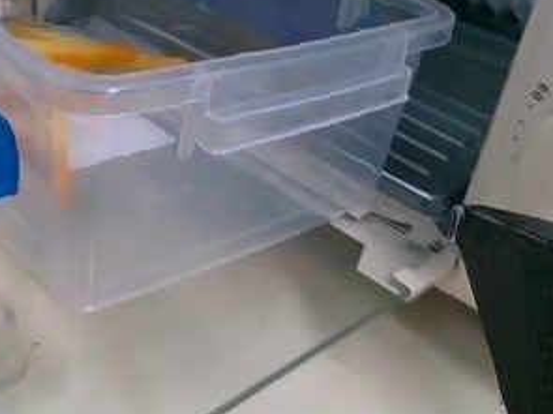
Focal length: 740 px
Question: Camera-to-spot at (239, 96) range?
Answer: 19.2 centimeters

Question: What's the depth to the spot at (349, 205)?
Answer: 26.0 centimeters

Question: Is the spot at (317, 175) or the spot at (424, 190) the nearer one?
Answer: the spot at (317, 175)

